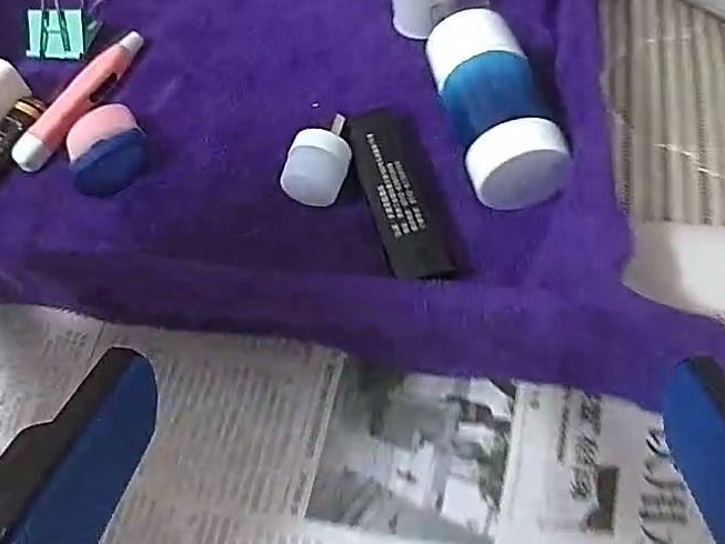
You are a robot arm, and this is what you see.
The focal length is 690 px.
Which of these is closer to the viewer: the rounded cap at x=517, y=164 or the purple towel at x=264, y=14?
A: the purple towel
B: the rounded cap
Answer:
B
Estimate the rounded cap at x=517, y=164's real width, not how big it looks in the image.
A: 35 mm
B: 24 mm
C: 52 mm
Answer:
A
